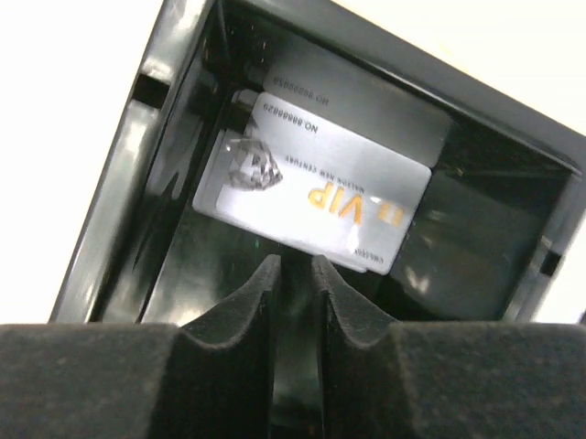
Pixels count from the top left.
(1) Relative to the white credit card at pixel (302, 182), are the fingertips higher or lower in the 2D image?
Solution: Lower
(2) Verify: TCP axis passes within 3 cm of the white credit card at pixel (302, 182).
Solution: Yes
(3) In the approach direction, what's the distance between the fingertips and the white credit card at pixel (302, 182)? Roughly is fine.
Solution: About 3 cm
